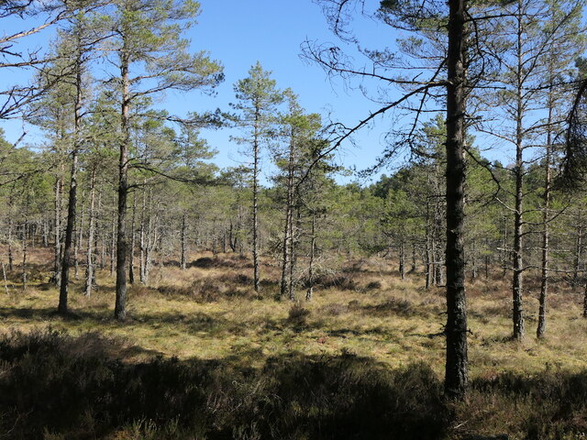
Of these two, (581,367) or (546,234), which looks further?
(546,234)

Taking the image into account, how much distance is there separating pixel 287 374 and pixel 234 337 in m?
4.81

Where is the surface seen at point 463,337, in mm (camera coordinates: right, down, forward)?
(2496, 1729, 4883)

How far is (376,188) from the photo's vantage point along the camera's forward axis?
54.0 m

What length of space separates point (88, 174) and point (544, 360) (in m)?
21.8

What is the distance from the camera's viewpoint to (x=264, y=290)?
2073cm

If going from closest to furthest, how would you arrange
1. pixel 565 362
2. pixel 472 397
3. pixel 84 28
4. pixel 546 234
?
pixel 472 397, pixel 84 28, pixel 565 362, pixel 546 234

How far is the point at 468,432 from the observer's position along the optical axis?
4.21 metres

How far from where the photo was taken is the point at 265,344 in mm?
10984

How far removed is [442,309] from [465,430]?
13896mm

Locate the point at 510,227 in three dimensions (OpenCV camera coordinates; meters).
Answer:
(23.17, 0.83, 35.56)

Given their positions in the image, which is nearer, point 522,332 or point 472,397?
point 472,397

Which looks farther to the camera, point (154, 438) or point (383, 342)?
point (383, 342)

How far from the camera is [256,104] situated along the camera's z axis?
19.1 metres

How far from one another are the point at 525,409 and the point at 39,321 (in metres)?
13.8

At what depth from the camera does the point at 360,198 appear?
50.2 m

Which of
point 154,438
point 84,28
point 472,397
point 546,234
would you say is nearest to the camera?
point 154,438

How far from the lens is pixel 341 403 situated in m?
4.73

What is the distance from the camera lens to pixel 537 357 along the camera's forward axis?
10.4m

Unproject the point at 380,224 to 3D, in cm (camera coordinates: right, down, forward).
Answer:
(671, 32, 2577)

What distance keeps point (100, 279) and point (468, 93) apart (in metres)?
26.5

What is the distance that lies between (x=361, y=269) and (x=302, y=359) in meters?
25.6

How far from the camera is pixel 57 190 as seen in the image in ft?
64.6
